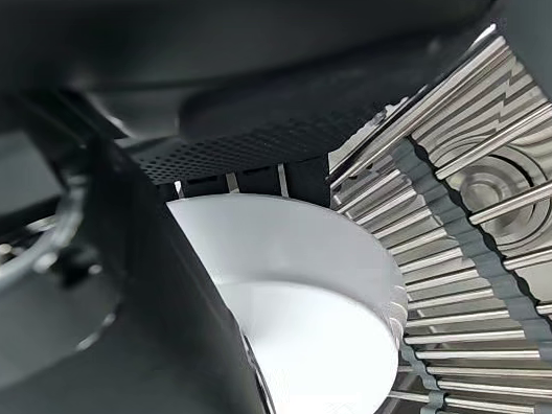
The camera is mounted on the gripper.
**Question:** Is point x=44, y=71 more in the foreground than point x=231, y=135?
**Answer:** Yes

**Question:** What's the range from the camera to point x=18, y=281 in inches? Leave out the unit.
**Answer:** 1.6

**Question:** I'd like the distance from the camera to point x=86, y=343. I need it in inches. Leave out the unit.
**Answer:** 1.8

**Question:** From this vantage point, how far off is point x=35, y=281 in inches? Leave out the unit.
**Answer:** 1.6

